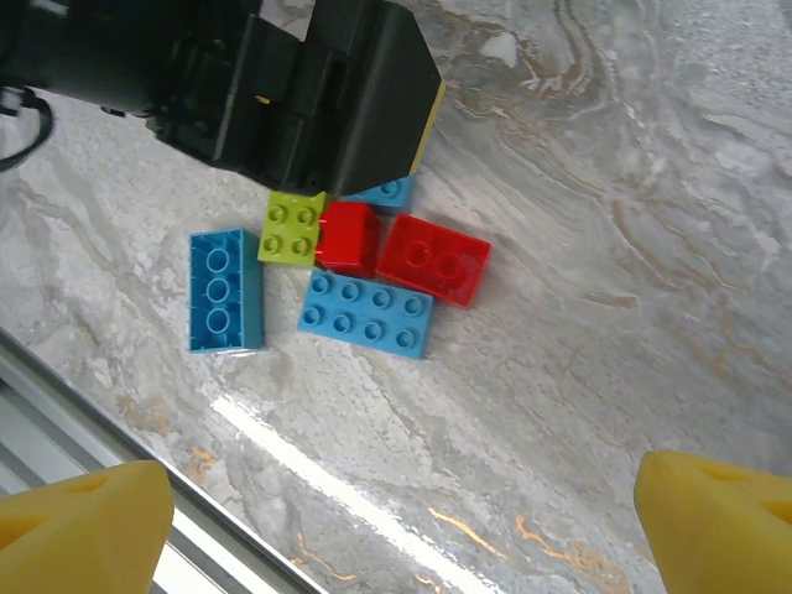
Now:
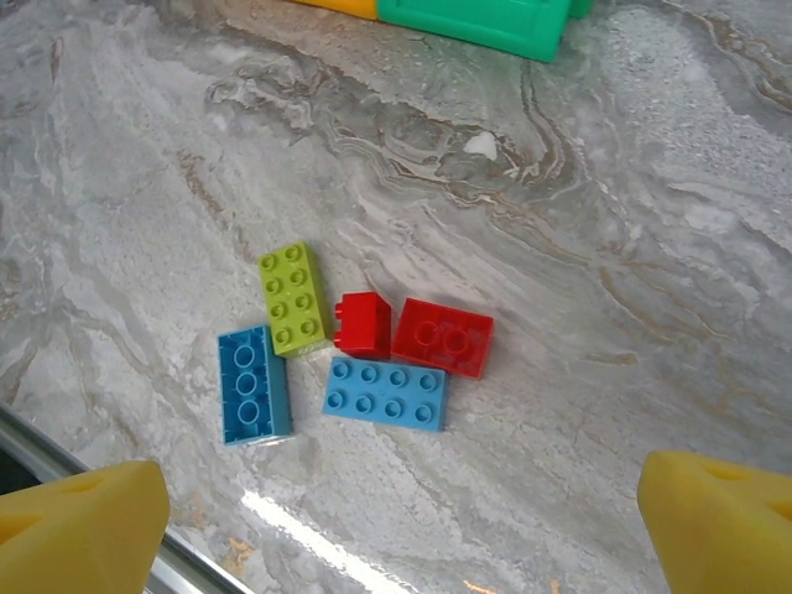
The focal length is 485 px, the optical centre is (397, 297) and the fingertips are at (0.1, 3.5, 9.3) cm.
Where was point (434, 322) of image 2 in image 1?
[426, 243]
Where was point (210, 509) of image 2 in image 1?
[174, 416]
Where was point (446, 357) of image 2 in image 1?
[435, 281]
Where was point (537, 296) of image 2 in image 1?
[541, 226]
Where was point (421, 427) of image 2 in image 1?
[401, 353]
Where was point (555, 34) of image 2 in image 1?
out of view
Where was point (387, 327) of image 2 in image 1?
[375, 243]
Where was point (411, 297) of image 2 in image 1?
[404, 213]
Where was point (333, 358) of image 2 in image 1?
[313, 271]
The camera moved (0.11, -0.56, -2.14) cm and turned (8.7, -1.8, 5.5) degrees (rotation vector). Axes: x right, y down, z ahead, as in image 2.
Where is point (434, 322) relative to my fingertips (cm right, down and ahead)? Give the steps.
Same point in image 1: (426, 243)
Lens distortion: small
Without the rotation = (426, 243) rotated by (-8.7, 1.8, -5.5) degrees = (439, 313)
Shift in y = 313 - 322 = -9 px, too small to triangulate
Depth by eye ~ 25.5 cm
Right of the camera = (x - centre x) * depth / focal length = (434 - 397) * 25.5 / 485 = 1.9 cm
Down from the camera = (y - centre y) * depth / focal length = (322 - 297) * 25.5 / 485 = 1.3 cm
Offset = (right, down, depth) - fingertips = (1.9, 1.3, 25.5) - (0.1, 3.5, 9.3) = (1.8, -2.2, 16.2) cm
Would closing now pinch that exact spot? no
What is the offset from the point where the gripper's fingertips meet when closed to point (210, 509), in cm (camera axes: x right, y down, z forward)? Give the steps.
Same point in image 1: (174, 416)
Lens distortion: small
Without the rotation = (174, 416) rotated by (-8.7, 1.8, -5.5) degrees = (197, 517)
Shift in x = 197 - 210 = -13 px
Pixels from centre = 197 - 397 = -200 px
Depth = (focal length * move right - pixels from centre * move ahead) / shift = (485 * 0.11 - (-200) * (-2.14)) / (-13) = (53.35 - 428) / (-13) = -374.65 / (-13) = 28.8 cm
Right of the camera = (x - centre x) * depth / focal length = (210 - 397) * 28.8 / 485 = -11.1 cm
Down from the camera = (y - centre y) * depth / focal length = (509 - 297) * 28.8 / 485 = 12.6 cm
Offset = (right, down, depth) - fingertips = (-11.1, 12.6, 28.8) - (0.1, 3.5, 9.3) = (-11.2, 9.1, 19.5) cm
Would closing now pinch that exact spot? no
